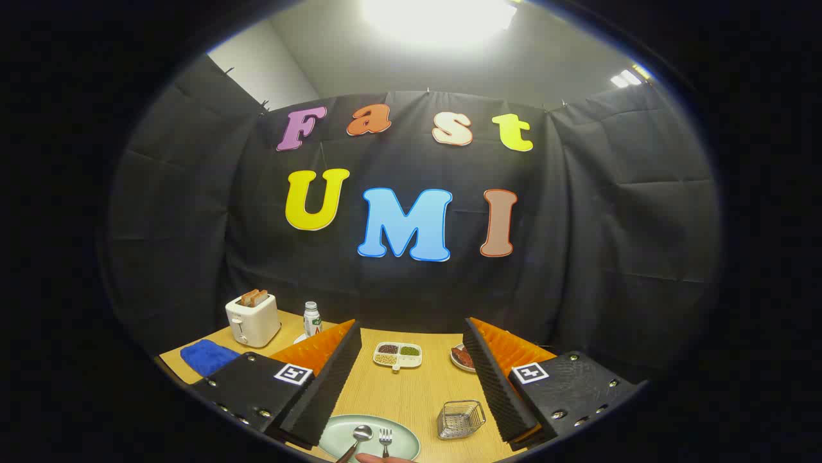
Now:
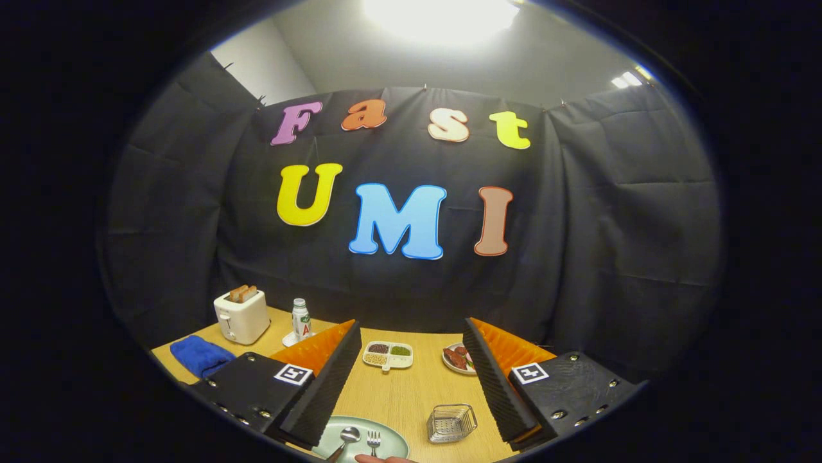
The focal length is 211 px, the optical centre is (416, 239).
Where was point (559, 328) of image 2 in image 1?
[564, 327]
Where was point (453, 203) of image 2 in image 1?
[458, 206]
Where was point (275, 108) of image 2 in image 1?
[279, 113]
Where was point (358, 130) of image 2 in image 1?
[363, 135]
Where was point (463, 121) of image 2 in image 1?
[467, 124]
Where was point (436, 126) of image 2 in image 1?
[440, 130]
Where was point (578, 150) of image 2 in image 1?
[579, 151]
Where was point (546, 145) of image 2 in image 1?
[548, 146]
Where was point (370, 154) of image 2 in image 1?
[376, 158]
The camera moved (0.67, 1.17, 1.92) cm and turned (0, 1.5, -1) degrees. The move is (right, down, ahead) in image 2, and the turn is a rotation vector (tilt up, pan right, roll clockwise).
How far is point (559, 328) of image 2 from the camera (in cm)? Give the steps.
Match in image 1: (564, 327)
Lens distortion: too large to triangulate
Depth by eye ≈ 62.7 cm
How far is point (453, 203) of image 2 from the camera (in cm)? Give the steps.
Match in image 1: (458, 206)
Lens distortion: small
With the camera's turn undone = (458, 206) rotated by (0, -1.5, 1) degrees = (453, 207)
Parallax in y = 207 - 203 = 4 px, too small to triangulate
Depth by eye ≈ 71.4 cm
